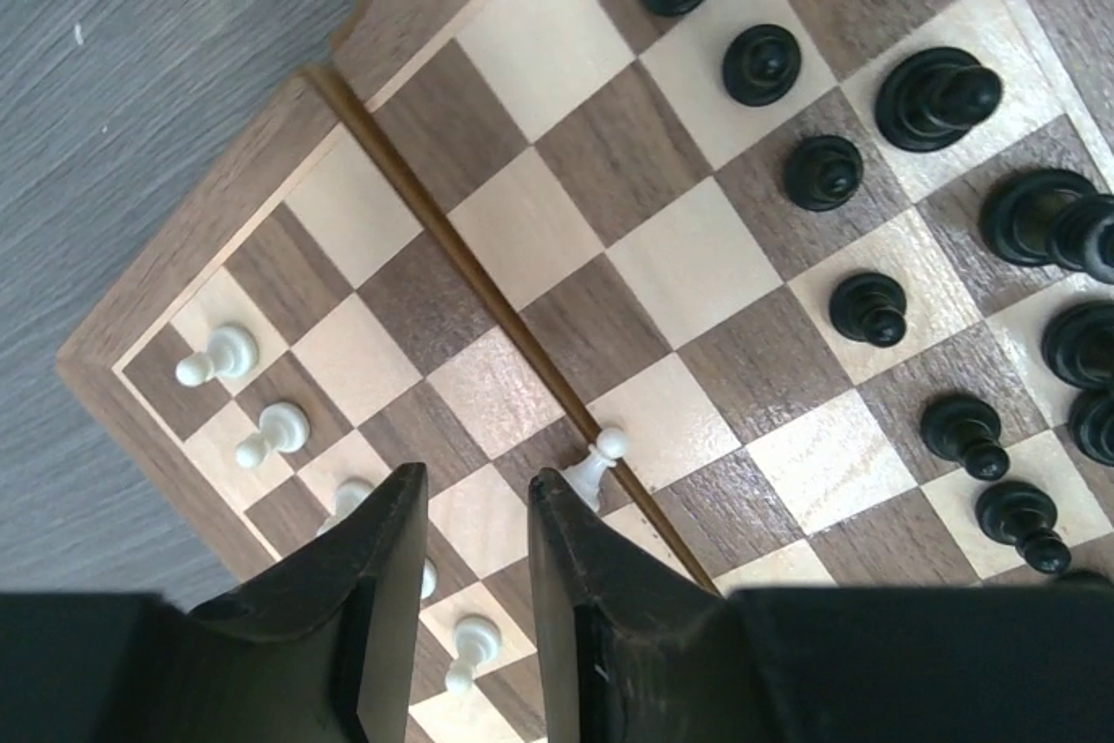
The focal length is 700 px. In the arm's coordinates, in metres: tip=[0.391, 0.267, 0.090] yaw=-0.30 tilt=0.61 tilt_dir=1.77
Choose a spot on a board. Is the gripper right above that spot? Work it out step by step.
Board: pixel (589, 158)
Spot straight below the gripper: (530, 408)
Gap right in the picture ≈ 0.013 m
Gap up in the picture ≈ 0.066 m
Picture right, in the arm's axes = (cos(yaw), sin(yaw)) = (cos(-0.30), sin(-0.30)) = (0.955, -0.296)
Picture up, in the arm's axes = (-sin(yaw), cos(yaw)) = (0.296, 0.955)
Move = gap right × picture right + gap up × picture up = 0.013 × (0.955, -0.296) + 0.066 × (0.296, 0.955) = (0.032, 0.059) m
New position = tip + move = (0.391, 0.267) + (0.032, 0.059) = (0.423, 0.326) m
Length of the move = √(0.032² + 0.059²) = 0.067 m
Lined up (within 0.02 m)? 0.067 ≥ 0.02, so no
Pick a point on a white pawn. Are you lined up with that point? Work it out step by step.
White pawn: pixel (226, 360)
Spot straight below the gripper: (530, 408)
Gap right in the picture ≈ -0.090 m
Gap up in the picture ≈ 0.009 m
Picture right, in the arm's axes = (cos(yaw), sin(yaw)) = (cos(-0.30), sin(-0.30)) = (0.955, -0.296)
Picture up, in the arm's axes = (-sin(yaw), cos(yaw)) = (0.296, 0.955)
Move = gap right × picture right + gap up × picture up = -0.090 × (0.955, -0.296) + 0.009 × (0.296, 0.955) = (-0.083, 0.035) m
New position = tip + move = (0.391, 0.267) + (-0.083, 0.035) = (0.308, 0.302) m
Length of the move = √((-0.083)² + 0.035²) = 0.090 m
Lined up (within 0.02 m)? 0.090 ≥ 0.02, so no
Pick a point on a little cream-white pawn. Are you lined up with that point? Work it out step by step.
Little cream-white pawn: pixel (474, 633)
Spot straight below the gripper: (530, 408)
Gap right in the picture ≈ -0.016 m
Gap up in the picture ≈ -0.077 m
Picture right, in the arm's axes = (cos(yaw), sin(yaw)) = (cos(-0.30), sin(-0.30)) = (0.955, -0.296)
Picture up, in the arm's axes = (-sin(yaw), cos(yaw)) = (0.296, 0.955)
Move = gap right × picture right + gap up × picture up = -0.016 × (0.955, -0.296) + (-0.077) × (0.296, 0.955) = (-0.038, -0.069) m
New position = tip + move = (0.391, 0.267) + (-0.038, -0.069) = (0.353, 0.198) m
Length of the move = √((-0.038)² + (-0.069)²) = 0.079 m
Lined up (within 0.02 m)? 0.079 ≥ 0.02, so no
